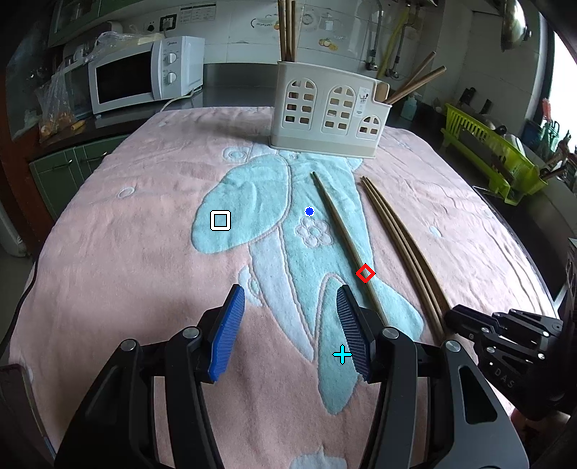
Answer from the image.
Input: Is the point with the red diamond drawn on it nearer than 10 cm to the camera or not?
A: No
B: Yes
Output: A
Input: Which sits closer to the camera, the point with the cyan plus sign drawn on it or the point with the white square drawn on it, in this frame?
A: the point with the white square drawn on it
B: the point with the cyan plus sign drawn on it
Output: B
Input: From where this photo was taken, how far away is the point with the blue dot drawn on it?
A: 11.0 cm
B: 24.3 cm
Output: B
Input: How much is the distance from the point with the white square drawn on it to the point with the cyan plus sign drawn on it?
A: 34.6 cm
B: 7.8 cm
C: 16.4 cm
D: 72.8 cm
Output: C
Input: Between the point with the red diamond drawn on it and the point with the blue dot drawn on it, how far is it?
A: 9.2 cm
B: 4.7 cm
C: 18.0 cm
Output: A
